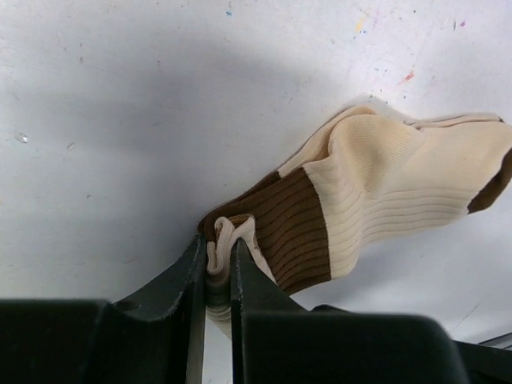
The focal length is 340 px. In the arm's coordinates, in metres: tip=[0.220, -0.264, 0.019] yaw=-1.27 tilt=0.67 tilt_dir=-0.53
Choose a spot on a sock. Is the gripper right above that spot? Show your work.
Sock: at (373, 176)
Spot straight below the gripper: (222, 244)
Error right in the picture ≈ 0.090 m
Error up in the picture ≈ 0.016 m
Picture right, in the arm's axes = (cos(yaw), sin(yaw)) = (cos(-1.27), sin(-1.27)) = (0.296, -0.955)
Picture up, in the arm's axes = (-sin(yaw), cos(yaw)) = (0.955, 0.296)
Move = error right · picture right + error up · picture up = 0.090 · (0.296, -0.955) + 0.016 · (0.955, 0.296) = (0.042, -0.081) m
New position = tip + move = (0.220, -0.264) + (0.042, -0.081) = (0.262, -0.345) m
Length of the move = √(0.042² + (-0.081)²) = 0.091 m
Lined up (within 0.02 m)? 0.091 ≥ 0.02, so no
